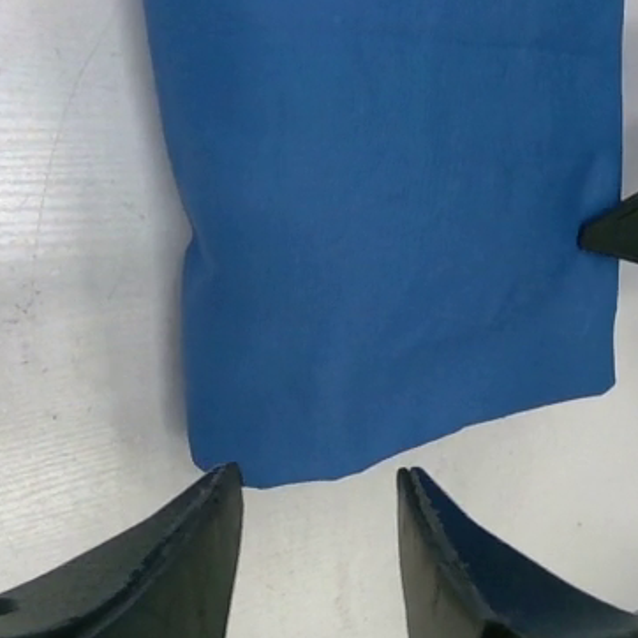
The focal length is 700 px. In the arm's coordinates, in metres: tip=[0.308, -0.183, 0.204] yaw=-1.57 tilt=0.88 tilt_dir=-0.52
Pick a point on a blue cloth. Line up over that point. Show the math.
Blue cloth: pixel (393, 136)
Where the gripper would land: (127, 380)
Error right in the picture ~ 0.096 m
Error up in the picture ~ 0.102 m
Picture right, in the arm's axes = (cos(yaw), sin(yaw)) = (cos(-1.57), sin(-1.57)) = (0.001, -1.000)
Picture up, in the arm's axes = (-sin(yaw), cos(yaw)) = (1.000, 0.001)
Move = error right * picture right + error up * picture up = 0.096 * (0.001, -1.000) + 0.102 * (1.000, 0.001) = (0.102, -0.096) m
New position = tip + move = (0.308, -0.183) + (0.102, -0.096) = (0.410, -0.279) m
Distance to move = sqrt(0.102**2 + (-0.096)**2) = 0.140 m
Lined up already (within 0.02 m)? 0.140 >= 0.02, so no
